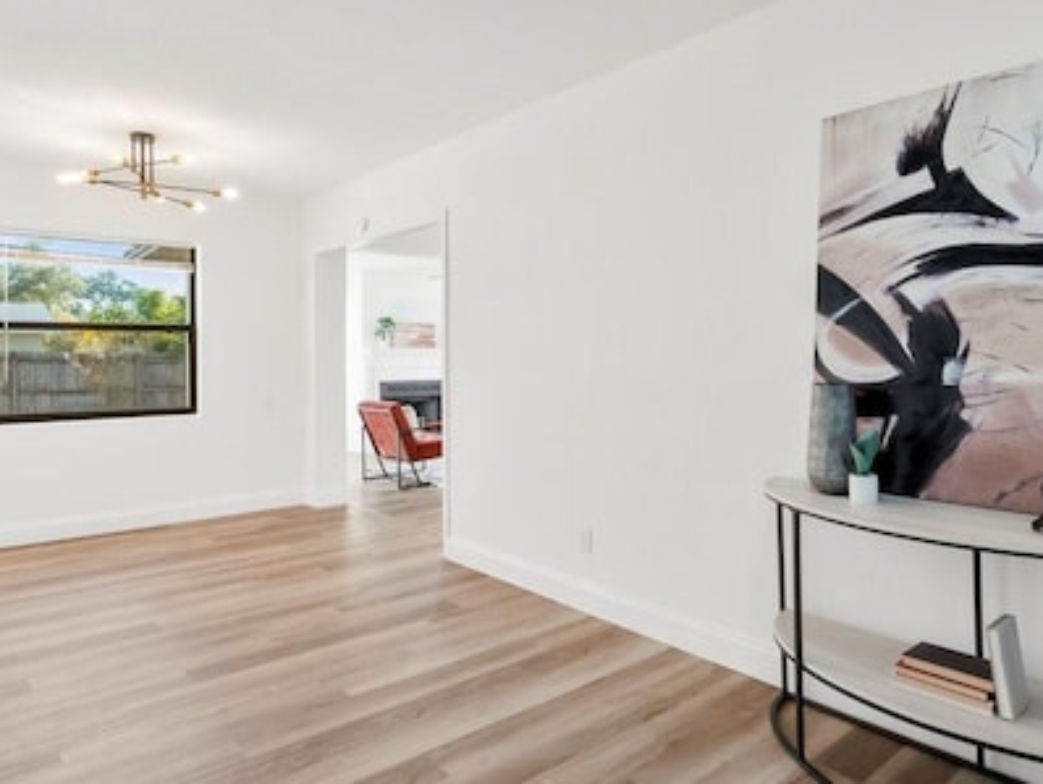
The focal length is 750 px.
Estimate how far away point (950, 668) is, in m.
2.082
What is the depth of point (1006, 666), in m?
1.909
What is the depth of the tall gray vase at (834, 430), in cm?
235.4
